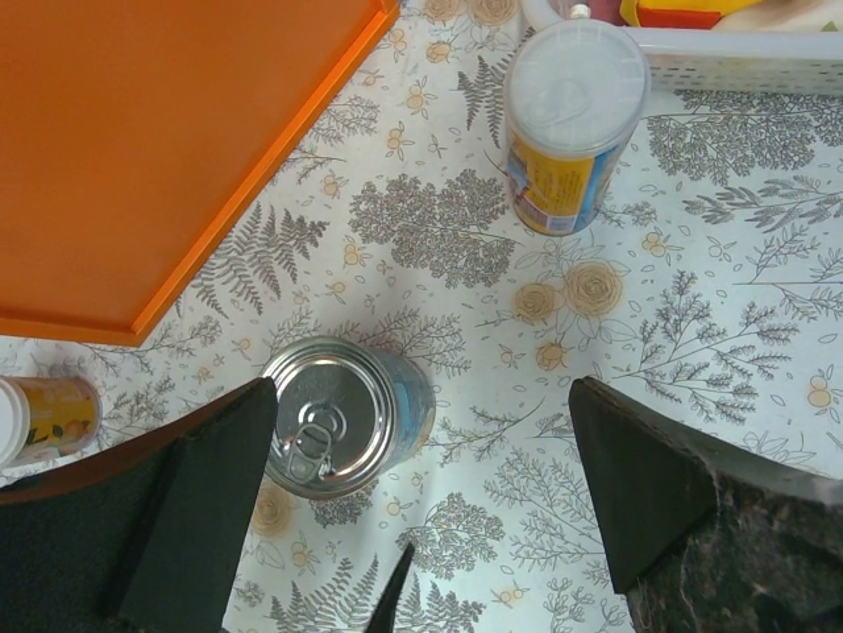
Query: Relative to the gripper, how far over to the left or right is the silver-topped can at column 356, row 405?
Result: 1.4 inches left.
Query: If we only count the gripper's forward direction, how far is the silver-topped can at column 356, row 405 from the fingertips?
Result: ~2.1 inches.
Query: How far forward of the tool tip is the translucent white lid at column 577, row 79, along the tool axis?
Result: ~6.0 inches.
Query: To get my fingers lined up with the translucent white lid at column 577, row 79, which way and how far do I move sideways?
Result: 2.7 inches right.
